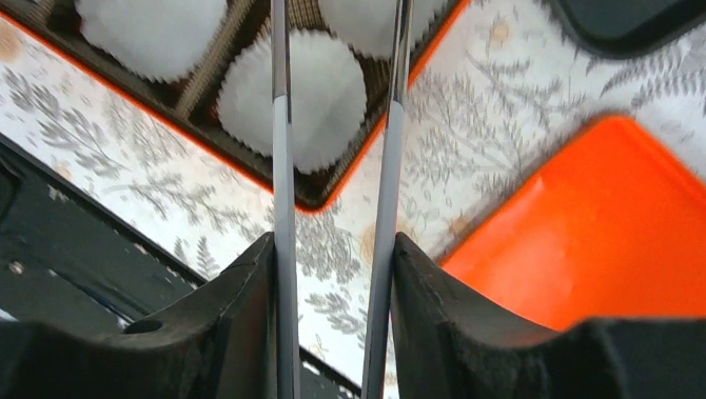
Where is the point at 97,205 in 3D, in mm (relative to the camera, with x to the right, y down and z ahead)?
(-201, 5, 350)

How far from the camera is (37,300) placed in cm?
36.3

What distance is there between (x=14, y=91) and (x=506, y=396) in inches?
15.55

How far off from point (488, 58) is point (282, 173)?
216 millimetres

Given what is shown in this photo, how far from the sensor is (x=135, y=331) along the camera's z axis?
0.07m

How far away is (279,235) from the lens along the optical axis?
12.8 centimetres

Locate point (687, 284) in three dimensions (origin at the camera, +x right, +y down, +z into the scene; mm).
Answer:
(236, 60, 328)

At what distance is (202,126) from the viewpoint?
0.922 ft

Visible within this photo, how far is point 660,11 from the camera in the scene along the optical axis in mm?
284

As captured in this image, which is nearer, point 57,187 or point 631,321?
point 631,321

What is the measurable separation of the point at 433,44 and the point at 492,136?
8.8 centimetres

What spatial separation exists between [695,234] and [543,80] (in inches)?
5.98

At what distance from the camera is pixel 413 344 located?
9.3cm

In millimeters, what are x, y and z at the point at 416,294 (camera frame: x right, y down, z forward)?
(13, 19, 94)

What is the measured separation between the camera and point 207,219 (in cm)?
33.9

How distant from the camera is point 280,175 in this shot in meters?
0.13

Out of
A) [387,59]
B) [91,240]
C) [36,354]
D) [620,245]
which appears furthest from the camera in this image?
[91,240]

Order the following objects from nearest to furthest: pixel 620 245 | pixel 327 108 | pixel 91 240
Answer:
pixel 327 108 → pixel 620 245 → pixel 91 240

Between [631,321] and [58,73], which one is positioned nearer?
[631,321]

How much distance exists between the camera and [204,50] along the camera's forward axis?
0.947ft

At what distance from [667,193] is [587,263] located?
0.07 m

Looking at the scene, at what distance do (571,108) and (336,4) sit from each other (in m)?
0.17

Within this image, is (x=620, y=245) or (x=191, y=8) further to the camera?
(x=620, y=245)
